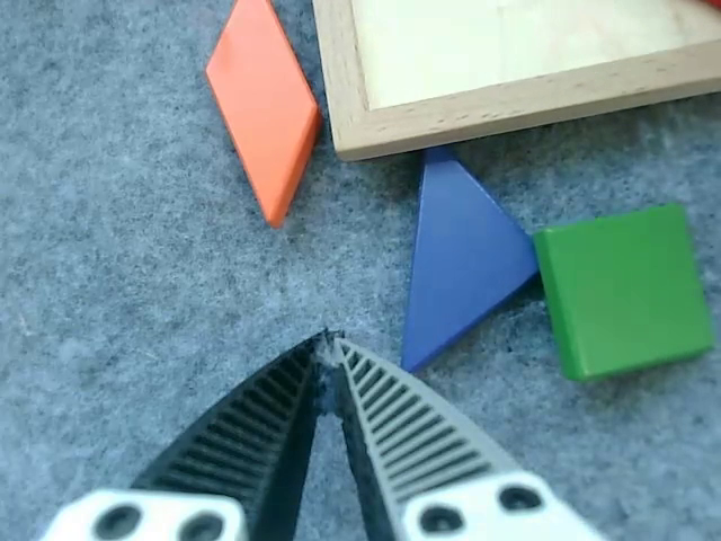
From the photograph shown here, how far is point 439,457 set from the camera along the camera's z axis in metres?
0.086

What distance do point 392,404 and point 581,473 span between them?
0.192ft

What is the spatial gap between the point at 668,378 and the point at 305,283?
9.4 centimetres

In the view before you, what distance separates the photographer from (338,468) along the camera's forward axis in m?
0.135

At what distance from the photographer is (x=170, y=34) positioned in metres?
0.160

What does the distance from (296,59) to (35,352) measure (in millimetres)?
117

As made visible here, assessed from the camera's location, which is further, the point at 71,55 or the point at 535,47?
the point at 71,55

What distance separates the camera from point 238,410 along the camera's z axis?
0.098m

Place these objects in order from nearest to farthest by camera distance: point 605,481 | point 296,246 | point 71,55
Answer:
point 605,481
point 296,246
point 71,55

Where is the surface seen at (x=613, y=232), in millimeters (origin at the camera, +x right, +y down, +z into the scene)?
(56, -8, 114)

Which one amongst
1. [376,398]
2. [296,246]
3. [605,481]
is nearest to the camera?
[376,398]

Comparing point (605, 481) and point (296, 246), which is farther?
point (296, 246)

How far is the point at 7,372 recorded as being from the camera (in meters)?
0.156

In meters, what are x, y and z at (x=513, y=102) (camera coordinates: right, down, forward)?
(0.037, -0.041, 0.125)

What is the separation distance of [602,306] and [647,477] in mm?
45

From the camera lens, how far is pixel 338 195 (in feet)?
0.472

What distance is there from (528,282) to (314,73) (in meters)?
0.084

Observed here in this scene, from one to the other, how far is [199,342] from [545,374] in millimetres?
95

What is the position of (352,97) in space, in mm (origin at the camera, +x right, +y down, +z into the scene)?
(-3, -44, 131)

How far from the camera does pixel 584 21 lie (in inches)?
5.18

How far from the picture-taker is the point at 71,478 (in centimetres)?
14.9

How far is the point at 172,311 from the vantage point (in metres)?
0.149

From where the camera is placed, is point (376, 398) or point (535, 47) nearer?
point (376, 398)
